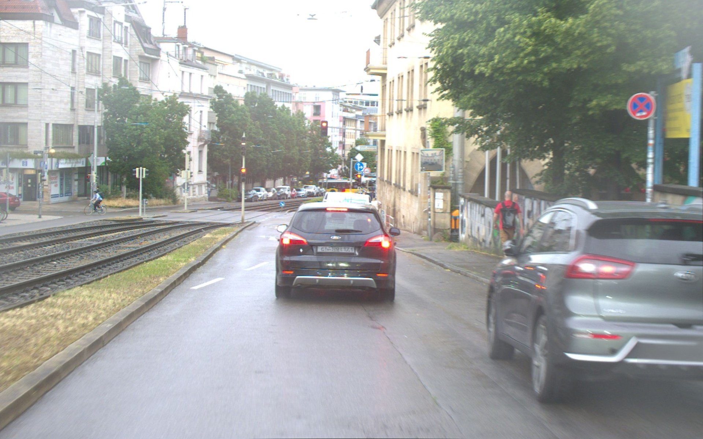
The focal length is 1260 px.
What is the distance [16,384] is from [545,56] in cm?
1602

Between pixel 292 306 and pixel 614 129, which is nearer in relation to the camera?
pixel 292 306

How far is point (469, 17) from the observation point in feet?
79.9

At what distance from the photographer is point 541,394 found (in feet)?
30.8

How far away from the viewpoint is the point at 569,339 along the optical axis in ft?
29.1

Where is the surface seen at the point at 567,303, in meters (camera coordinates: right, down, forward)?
(1.54, 0.60, 8.97)

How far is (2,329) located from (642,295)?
633cm

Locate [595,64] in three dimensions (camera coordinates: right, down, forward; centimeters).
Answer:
(446, -280, 2290)

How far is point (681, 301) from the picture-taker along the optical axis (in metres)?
8.76

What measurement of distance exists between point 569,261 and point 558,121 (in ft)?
58.3

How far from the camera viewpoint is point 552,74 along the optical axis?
23.8 metres

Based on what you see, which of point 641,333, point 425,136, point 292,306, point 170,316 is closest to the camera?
point 641,333

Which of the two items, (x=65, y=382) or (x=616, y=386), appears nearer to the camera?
(x=616, y=386)

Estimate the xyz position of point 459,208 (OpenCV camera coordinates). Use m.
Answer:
(4.16, -0.44, 48.34)

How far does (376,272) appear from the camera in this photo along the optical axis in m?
17.8

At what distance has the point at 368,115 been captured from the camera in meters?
78.7

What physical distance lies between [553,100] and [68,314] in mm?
14372

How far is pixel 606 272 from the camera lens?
351 inches

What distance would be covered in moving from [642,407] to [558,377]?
0.61 meters

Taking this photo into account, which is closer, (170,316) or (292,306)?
(170,316)

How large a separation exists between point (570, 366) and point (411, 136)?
55.7m

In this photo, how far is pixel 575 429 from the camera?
8.67 m

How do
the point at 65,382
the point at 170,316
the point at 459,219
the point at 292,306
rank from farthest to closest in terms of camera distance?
1. the point at 459,219
2. the point at 292,306
3. the point at 170,316
4. the point at 65,382
